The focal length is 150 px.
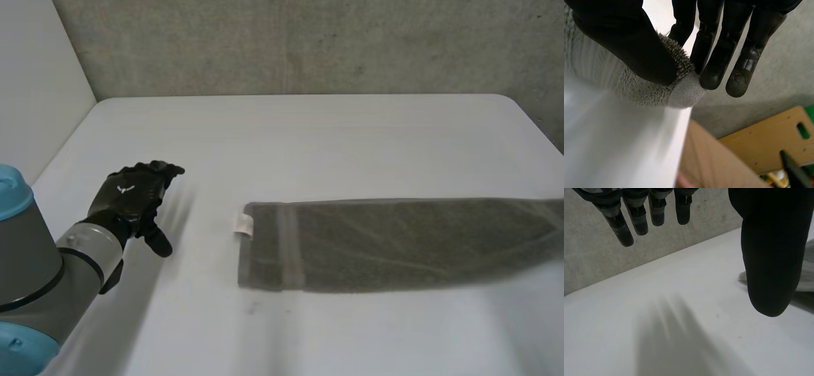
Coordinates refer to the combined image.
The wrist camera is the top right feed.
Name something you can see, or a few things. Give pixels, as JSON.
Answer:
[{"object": "cardboard box", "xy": [712, 165]}, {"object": "wooden board", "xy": [767, 141]}]

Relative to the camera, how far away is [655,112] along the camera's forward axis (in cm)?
23.2

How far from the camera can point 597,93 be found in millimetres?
175

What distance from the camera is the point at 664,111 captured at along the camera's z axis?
246 millimetres

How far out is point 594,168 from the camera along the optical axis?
0.491ft

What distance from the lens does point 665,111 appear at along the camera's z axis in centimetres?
24.7
